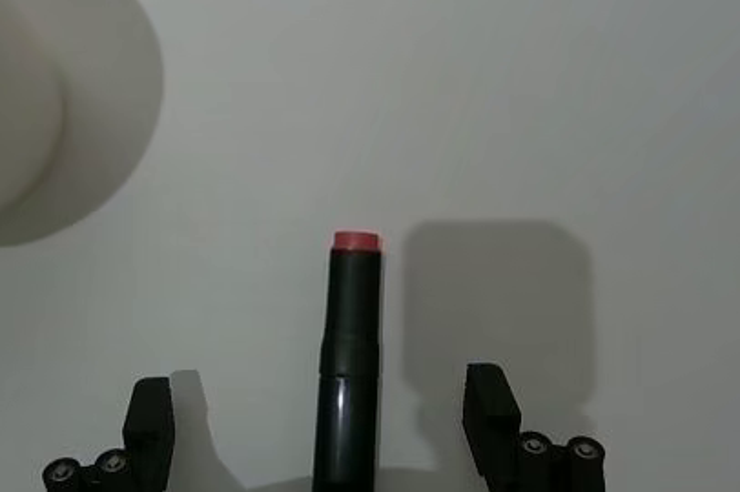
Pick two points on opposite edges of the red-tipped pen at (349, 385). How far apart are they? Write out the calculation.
Physical span ≈ 1.4 cm
Endpoints: (320, 384), (378, 387)
Span in the image = √((378 - 320)² + (387 - 384)²) = 58 px
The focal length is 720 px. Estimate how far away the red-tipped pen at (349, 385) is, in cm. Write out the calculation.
Depth = focal length × physical span / span in the image = 720 × 1.4 / 58 = 17.4 cm
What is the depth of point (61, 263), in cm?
20.2
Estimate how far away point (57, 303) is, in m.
0.200
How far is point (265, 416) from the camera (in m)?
0.192
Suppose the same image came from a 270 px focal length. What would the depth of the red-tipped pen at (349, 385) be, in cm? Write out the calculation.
Depth = focal length × physical span / span in the image = 270 × 1.4 / 58 = 6.5 cm
